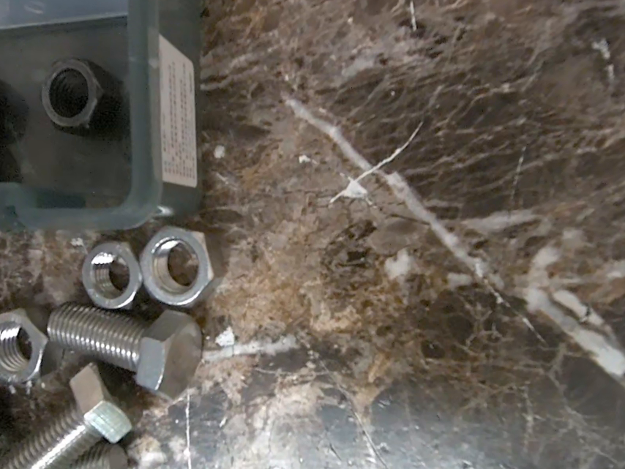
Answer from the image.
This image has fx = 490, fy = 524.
### If the silver nut at (176, 294) were pushed sideways toward the image's middle, would it go left or right?
[A] right
[B] left
A

### Were the silver nut at (176, 294) exchanged with an item placed at the very middle of the picture, in which direction, right or left, would the item be carried?
[A] right
[B] left
B

